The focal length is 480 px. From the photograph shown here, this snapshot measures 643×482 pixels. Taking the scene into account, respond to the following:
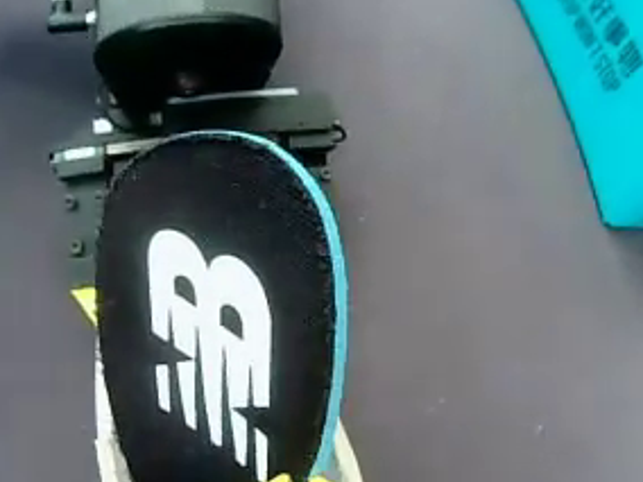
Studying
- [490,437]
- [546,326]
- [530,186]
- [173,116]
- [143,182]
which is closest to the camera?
[143,182]

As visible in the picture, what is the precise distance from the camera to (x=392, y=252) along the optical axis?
0.27 meters

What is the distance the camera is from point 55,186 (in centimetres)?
25.2

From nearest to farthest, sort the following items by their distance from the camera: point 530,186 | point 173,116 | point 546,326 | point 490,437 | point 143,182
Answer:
point 143,182
point 173,116
point 490,437
point 546,326
point 530,186

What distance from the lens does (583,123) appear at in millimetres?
310

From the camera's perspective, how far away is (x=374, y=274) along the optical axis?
25.9 centimetres

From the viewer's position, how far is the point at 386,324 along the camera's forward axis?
251mm

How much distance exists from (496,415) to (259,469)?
17.2 cm

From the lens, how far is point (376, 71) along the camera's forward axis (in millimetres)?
309

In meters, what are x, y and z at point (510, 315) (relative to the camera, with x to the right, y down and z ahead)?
(0.112, 0.041, 0.263)

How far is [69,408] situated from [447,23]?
0.37m

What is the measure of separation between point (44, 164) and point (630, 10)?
0.39m

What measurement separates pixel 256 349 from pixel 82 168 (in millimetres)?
127

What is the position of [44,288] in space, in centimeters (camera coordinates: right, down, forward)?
(-15.3, 2.2, 23.1)

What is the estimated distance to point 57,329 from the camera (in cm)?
22.5

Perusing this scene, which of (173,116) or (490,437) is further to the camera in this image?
(490,437)

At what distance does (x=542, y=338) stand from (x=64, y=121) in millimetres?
325

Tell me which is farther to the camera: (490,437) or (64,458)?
(490,437)

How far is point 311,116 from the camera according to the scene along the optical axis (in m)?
0.21

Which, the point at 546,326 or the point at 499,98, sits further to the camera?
the point at 499,98

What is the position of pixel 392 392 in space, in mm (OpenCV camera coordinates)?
(38, 79, 238)

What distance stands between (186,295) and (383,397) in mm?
142

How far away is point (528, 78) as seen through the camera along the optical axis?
1.090 feet
